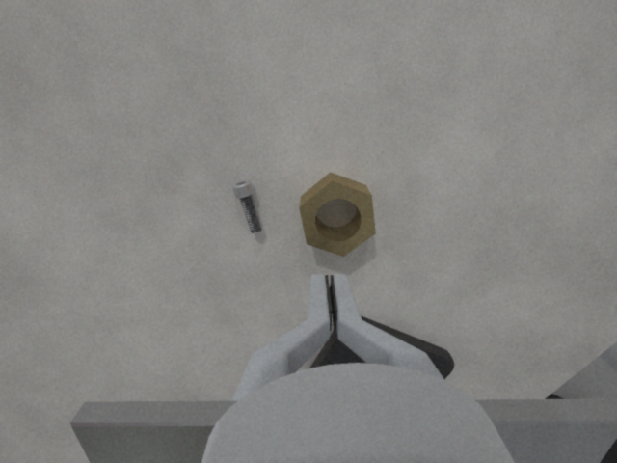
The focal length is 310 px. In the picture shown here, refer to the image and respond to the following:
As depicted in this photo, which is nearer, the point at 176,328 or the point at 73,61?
the point at 73,61

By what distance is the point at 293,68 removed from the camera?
5.07 inches

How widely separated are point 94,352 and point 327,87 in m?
0.21

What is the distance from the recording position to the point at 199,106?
5.33 inches

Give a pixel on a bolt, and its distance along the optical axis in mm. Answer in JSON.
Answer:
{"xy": [248, 204], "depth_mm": 147}

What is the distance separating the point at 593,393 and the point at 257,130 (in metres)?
1.99

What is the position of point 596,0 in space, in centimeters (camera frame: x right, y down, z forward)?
(11.0, -8.8, 11.7)

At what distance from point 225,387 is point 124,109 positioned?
0.17 metres

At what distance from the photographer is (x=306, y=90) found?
132 millimetres

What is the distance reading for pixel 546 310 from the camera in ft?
0.57

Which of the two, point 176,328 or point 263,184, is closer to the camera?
point 263,184

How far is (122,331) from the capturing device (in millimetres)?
189

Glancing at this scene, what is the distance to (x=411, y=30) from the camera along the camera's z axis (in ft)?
0.40

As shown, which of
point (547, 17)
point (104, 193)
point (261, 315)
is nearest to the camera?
point (547, 17)

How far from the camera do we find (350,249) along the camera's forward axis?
143 mm

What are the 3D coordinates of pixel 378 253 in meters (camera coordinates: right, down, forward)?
(0.037, 0.011, 0.163)

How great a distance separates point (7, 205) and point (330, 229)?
0.17 meters

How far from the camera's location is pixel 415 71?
0.13 metres

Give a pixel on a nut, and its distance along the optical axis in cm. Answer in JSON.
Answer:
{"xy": [342, 233], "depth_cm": 14.8}
